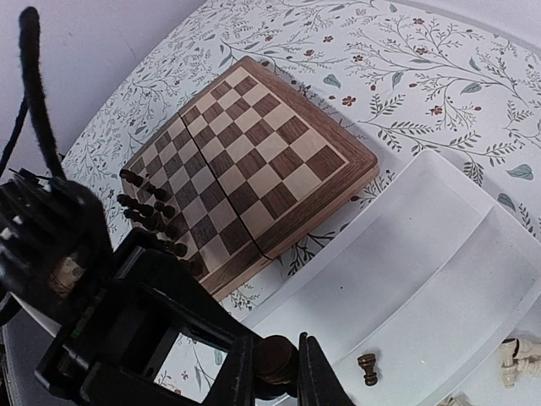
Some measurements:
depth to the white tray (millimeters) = 219
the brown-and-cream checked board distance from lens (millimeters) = 317
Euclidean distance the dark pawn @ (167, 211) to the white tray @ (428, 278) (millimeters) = 295
